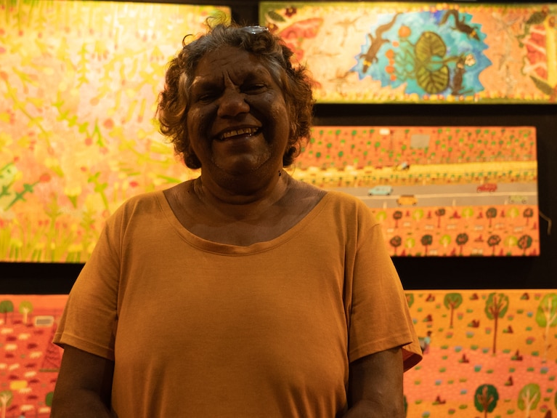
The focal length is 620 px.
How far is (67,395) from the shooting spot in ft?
2.97

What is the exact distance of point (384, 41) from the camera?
68.6 inches

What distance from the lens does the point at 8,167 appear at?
1666 millimetres

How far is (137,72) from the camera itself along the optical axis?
1707 mm

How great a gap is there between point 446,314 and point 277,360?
939 millimetres

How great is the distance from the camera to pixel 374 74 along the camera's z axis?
1.73 meters

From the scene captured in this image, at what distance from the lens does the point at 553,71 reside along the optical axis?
175 centimetres

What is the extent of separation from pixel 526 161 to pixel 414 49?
1.47 feet

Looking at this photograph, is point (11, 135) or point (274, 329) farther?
point (11, 135)

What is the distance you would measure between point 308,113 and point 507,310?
3.05ft

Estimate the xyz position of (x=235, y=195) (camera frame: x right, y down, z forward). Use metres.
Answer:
(-0.07, -0.02, 1.02)

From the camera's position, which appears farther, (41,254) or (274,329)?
(41,254)

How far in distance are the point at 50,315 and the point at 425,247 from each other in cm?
103

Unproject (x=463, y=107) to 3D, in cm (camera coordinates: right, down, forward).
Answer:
(54, -29, 178)

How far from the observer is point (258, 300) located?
0.89 metres

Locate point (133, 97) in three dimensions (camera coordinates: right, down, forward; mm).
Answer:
(-399, -306, 1702)

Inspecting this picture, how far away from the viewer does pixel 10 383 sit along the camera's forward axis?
1.62 m

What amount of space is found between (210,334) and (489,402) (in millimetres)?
1079

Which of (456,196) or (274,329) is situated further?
(456,196)

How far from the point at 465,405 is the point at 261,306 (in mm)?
1006

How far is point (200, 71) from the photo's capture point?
1.01m
